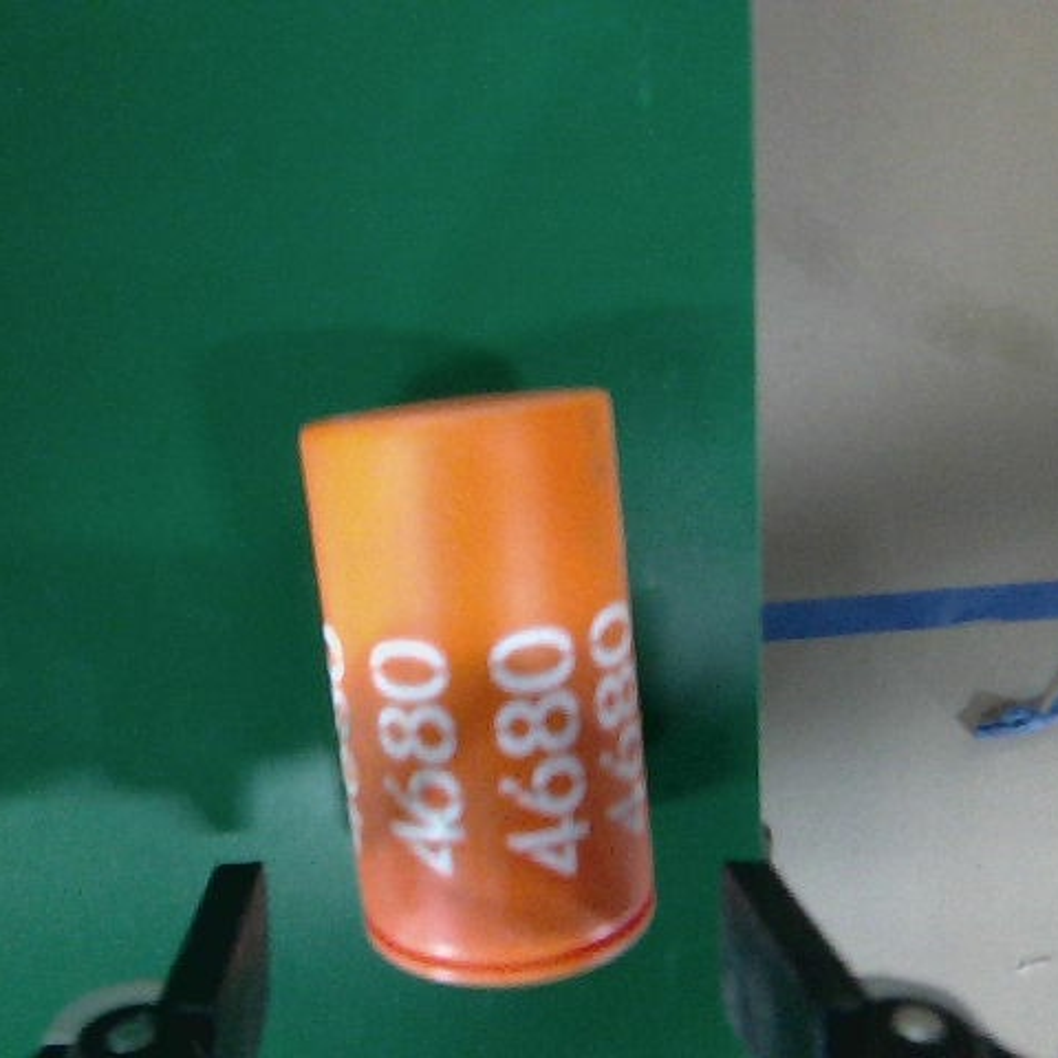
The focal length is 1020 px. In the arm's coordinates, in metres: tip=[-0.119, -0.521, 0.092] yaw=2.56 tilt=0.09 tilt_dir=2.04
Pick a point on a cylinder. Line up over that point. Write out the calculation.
Cylinder: pixel (463, 516)
Spot straight below the gripper: (501, 898)
Error right in the picture ≈ -0.007 m
Error up in the picture ≈ 0.063 m
Picture right, in the arm's axes = (cos(yaw), sin(yaw)) = (cos(2.56), sin(2.56)) = (-0.836, 0.549)
Picture up, in the arm's axes = (-sin(yaw), cos(yaw)) = (-0.549, -0.836)
Move = error right * picture right + error up * picture up = -0.007 * (-0.836, 0.549) + 0.063 * (-0.549, -0.836) = (-0.029, -0.057) m
New position = tip + move = (-0.119, -0.521) + (-0.029, -0.057) = (-0.148, -0.578) m
Length of the move = sqrt((-0.029)^2 + (-0.057)^2) = 0.064 m
Lined up already (within 0.02 m)? 0.064 >= 0.02, so no
